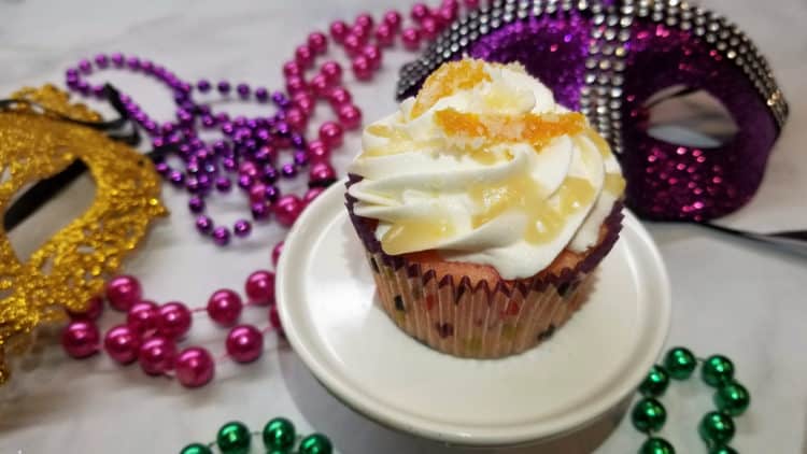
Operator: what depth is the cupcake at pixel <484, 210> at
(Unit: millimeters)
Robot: 293 millimeters
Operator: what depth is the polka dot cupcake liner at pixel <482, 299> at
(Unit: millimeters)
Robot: 305 millimeters
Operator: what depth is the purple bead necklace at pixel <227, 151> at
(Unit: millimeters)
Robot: 420 millimeters
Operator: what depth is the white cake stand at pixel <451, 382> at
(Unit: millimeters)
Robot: 316 millimeters
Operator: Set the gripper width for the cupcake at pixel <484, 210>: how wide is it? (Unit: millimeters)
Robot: 74 millimeters
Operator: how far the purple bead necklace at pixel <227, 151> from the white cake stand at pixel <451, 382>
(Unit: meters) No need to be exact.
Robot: 0.15 meters
